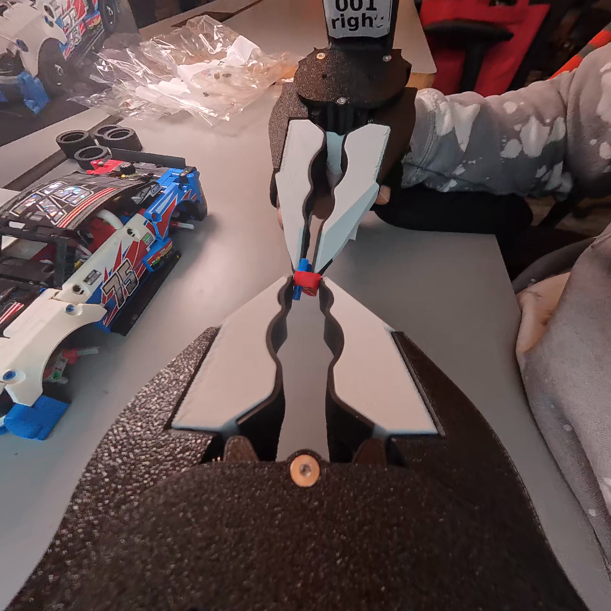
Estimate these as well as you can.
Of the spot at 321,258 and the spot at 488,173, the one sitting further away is the spot at 488,173.
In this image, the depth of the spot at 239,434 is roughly 0.065m.
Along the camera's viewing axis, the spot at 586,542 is 0.142m out.
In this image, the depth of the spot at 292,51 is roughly 0.628m.
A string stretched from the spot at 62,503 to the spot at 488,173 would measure 0.434m.
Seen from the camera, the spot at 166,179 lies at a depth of 0.260m.
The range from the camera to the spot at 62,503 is 0.151m.
